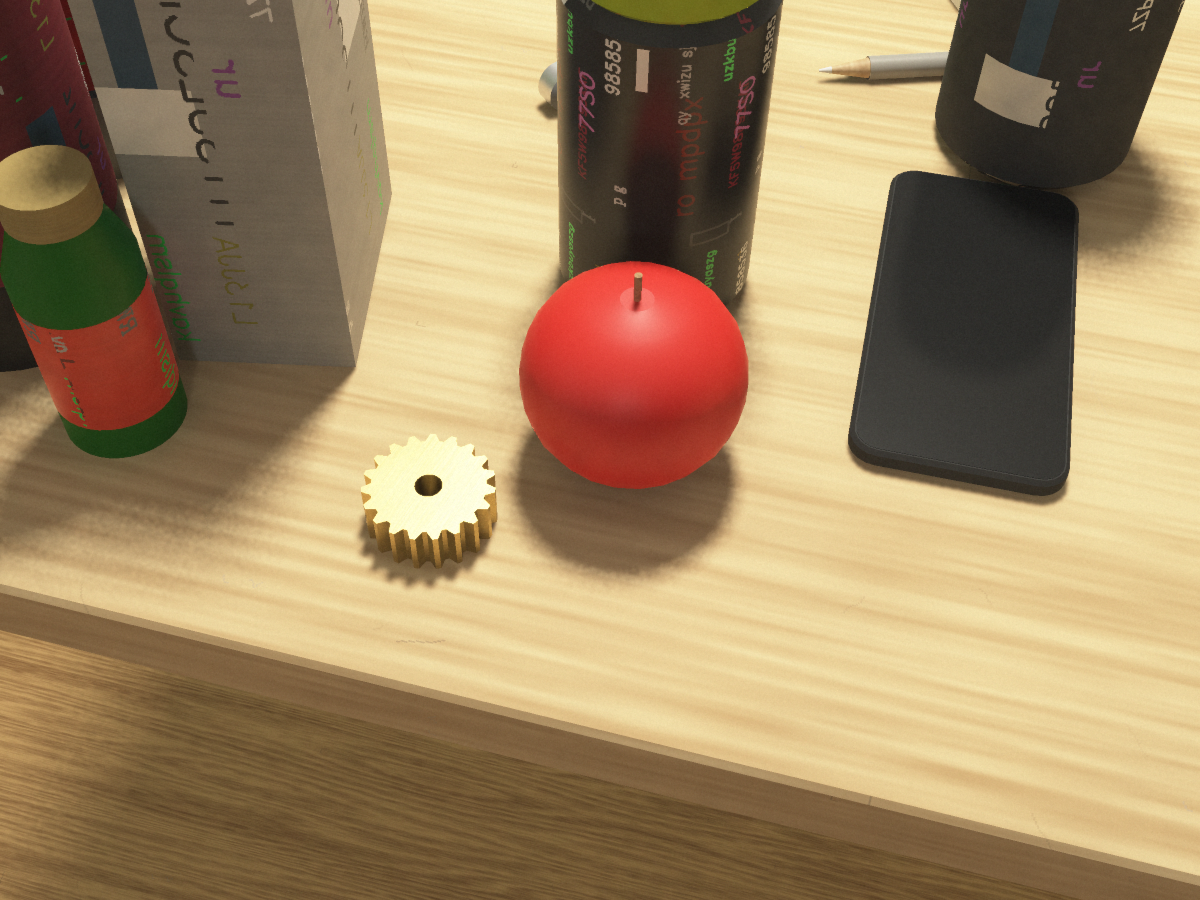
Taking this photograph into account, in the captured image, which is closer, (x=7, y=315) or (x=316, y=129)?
(x=316, y=129)

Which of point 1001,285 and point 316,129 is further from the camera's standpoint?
point 1001,285

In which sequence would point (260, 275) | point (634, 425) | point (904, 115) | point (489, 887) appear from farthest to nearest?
1. point (489, 887)
2. point (904, 115)
3. point (260, 275)
4. point (634, 425)

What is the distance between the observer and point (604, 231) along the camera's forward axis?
49.6 centimetres

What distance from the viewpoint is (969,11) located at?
0.55 meters

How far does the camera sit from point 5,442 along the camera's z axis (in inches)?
19.38

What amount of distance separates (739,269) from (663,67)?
10.6 cm

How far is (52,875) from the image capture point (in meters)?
1.11

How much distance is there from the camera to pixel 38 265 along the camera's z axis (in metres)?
0.43

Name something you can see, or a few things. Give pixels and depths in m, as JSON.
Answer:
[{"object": "phone", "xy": [971, 335], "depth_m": 0.520}, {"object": "gear", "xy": [430, 501], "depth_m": 0.458}]

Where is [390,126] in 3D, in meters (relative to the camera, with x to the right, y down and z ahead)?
(-0.089, -0.138, 0.606)

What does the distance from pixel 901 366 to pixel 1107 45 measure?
144 millimetres

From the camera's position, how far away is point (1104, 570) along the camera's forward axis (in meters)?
0.46

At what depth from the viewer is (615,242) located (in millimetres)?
497

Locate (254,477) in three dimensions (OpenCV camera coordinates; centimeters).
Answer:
(-11.7, 0.9, 48.4)

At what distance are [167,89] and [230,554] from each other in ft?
0.48

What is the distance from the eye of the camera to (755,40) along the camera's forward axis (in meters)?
0.44

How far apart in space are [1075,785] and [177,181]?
331 millimetres
